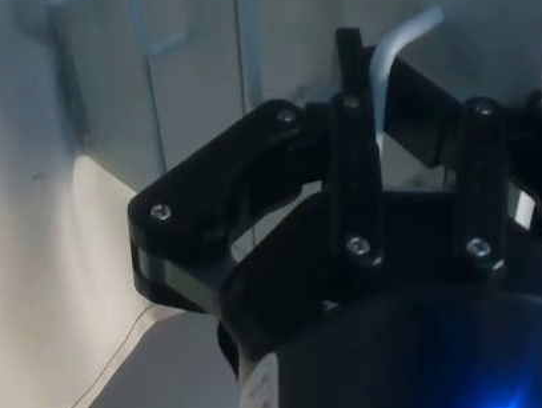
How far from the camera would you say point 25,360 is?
1.964ft

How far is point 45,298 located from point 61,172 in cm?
10.1

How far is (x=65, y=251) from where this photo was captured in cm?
57.3

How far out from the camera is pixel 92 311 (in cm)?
62.4

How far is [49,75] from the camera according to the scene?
1.635 feet

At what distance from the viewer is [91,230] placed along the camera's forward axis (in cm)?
58.3

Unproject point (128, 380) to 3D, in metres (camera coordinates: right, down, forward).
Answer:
(-0.254, 0.314, 1.448)

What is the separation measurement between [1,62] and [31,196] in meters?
0.098

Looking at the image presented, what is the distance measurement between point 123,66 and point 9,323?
9.28 inches

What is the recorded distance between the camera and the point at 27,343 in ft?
1.940

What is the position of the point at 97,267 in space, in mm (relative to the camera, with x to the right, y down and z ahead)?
(-130, 47, 606)

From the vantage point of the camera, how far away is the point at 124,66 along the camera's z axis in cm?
42.7

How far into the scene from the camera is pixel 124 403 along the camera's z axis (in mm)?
1430

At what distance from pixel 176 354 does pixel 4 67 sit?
101.2cm

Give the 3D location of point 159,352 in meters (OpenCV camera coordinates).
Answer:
(-0.199, 0.264, 1.443)

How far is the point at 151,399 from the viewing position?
55.52 inches

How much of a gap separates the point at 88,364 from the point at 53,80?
9.94 inches
